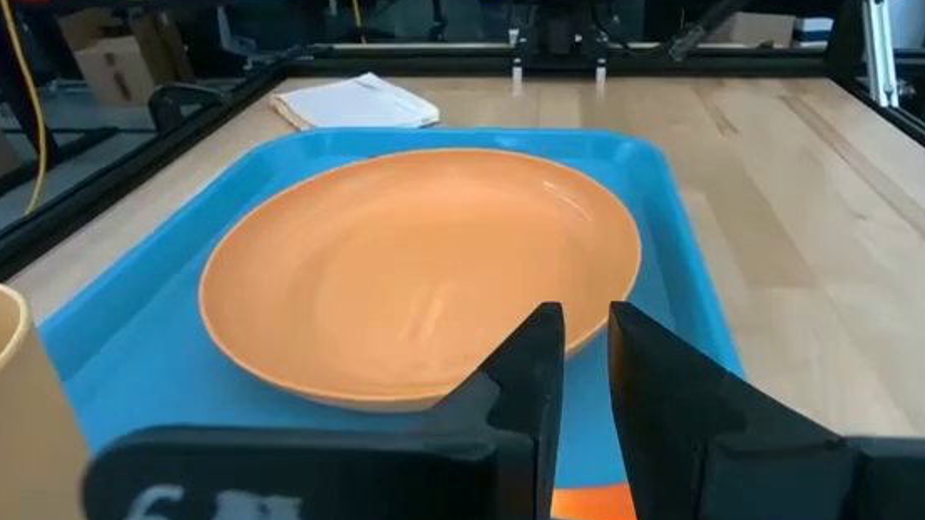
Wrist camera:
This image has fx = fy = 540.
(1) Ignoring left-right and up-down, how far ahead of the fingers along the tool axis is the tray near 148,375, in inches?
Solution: 6in.
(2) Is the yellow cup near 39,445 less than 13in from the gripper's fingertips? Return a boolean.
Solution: True
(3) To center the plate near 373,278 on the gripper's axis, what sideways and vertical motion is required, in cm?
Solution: Left: 11cm / down: 9cm.
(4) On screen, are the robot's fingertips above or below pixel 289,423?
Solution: Above.
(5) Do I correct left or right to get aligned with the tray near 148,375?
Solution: Left.
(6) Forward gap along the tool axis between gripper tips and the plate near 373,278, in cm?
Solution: 22cm.
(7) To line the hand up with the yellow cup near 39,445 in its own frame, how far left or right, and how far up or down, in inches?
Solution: Left: 6in / down: 2in.
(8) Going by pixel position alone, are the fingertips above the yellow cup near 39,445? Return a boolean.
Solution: True.
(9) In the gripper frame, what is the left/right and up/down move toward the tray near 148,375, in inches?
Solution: Left: 8in / down: 4in.
